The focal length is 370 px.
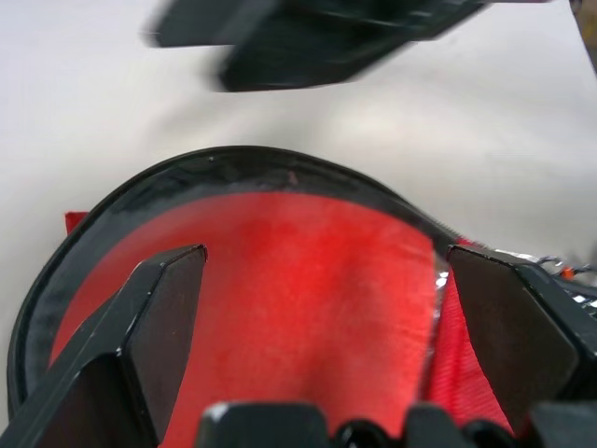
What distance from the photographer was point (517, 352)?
72 millimetres

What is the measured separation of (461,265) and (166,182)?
129 mm

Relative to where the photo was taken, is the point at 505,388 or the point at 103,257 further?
the point at 103,257

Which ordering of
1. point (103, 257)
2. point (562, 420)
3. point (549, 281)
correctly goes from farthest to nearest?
point (103, 257) > point (549, 281) > point (562, 420)

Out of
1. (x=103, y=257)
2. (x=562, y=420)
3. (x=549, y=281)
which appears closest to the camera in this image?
(x=562, y=420)

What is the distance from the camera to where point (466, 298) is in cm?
9.3

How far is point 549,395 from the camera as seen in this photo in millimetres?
63

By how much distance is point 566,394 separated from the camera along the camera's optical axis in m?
0.060

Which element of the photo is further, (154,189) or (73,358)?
(154,189)

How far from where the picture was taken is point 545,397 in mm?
64

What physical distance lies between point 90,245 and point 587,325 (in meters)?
0.158

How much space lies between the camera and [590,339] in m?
0.059

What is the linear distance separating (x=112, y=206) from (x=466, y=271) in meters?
0.139

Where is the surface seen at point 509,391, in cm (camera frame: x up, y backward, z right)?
(-3.4, -7.3, 4.3)

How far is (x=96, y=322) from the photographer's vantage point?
62 mm

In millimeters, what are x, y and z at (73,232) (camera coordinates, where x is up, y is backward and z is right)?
(-3, -150, -93)

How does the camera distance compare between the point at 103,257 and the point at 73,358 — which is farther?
the point at 103,257

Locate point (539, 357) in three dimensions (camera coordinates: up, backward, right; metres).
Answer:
(-0.024, -0.066, 0.044)

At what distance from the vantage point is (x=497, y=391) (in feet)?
0.252

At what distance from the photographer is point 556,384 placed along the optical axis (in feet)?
0.204

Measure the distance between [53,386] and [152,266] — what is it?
0.028 meters
